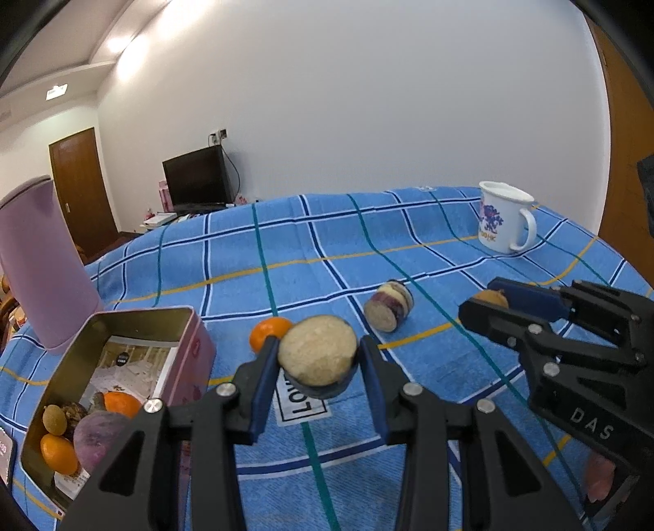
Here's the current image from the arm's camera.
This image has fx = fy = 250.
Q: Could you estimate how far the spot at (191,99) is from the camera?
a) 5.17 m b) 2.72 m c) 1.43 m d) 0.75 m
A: c) 1.43 m
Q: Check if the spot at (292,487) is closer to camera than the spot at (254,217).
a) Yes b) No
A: a) Yes
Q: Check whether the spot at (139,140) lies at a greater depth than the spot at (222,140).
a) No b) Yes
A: b) Yes
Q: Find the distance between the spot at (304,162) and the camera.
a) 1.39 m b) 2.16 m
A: a) 1.39 m
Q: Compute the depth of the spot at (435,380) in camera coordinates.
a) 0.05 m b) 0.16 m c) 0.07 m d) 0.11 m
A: b) 0.16 m
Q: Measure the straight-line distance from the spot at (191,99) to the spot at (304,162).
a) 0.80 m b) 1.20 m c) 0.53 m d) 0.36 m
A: b) 1.20 m
